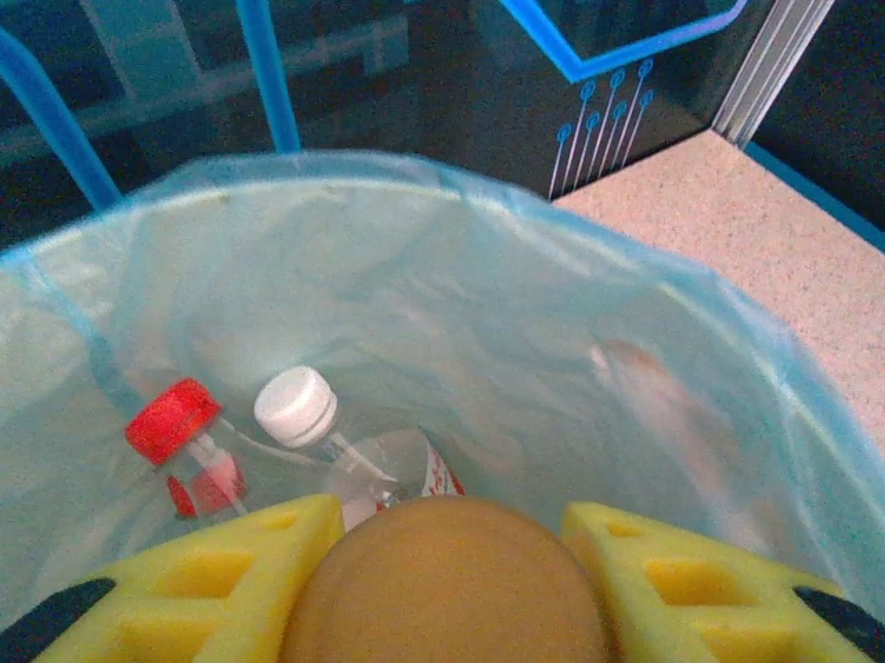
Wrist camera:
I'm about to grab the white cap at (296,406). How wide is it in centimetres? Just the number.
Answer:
3.2
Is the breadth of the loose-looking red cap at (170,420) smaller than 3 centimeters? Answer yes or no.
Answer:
Yes.
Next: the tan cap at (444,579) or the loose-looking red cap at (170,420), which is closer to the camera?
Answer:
tan cap
